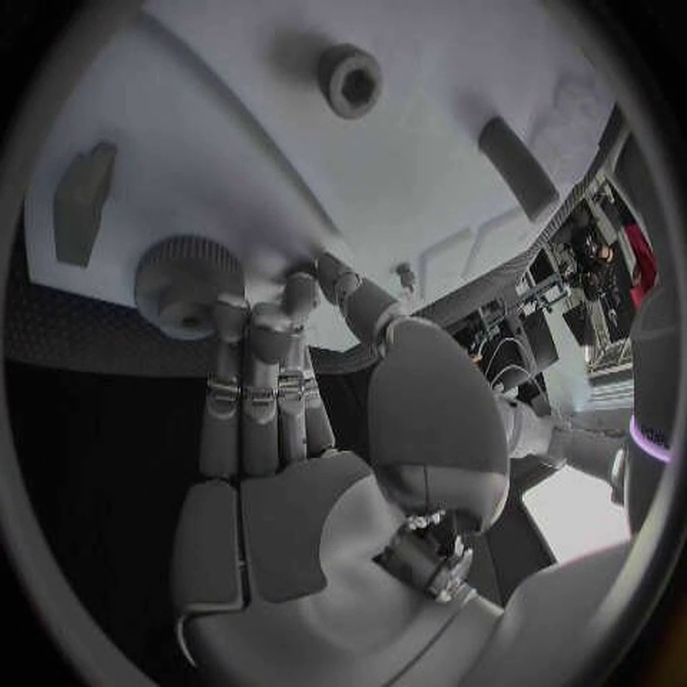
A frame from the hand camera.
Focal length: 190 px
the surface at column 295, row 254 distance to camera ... 0.106 m
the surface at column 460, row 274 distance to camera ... 0.211 m
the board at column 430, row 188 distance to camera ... 0.081 m
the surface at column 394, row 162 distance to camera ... 0.063 m
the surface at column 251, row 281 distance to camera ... 0.111 m
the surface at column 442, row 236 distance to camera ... 0.135 m
